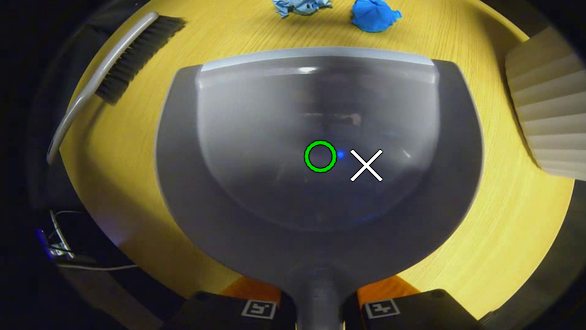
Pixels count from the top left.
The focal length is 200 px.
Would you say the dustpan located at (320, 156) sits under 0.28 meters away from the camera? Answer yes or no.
yes
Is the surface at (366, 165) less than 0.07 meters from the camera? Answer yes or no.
no
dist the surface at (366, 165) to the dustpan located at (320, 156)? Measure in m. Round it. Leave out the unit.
0.03
